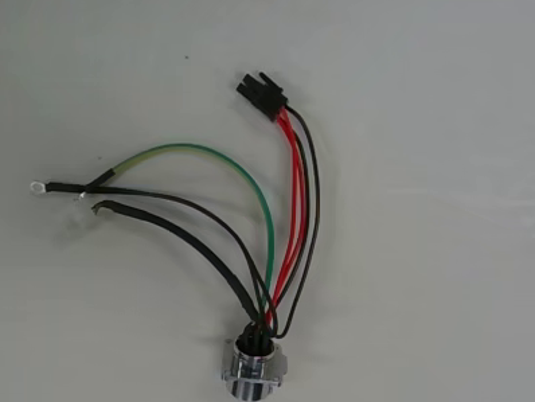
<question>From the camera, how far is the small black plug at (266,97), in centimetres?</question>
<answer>roughly 26.8 centimetres</answer>
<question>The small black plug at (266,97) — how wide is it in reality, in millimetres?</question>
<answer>roughly 16 millimetres</answer>
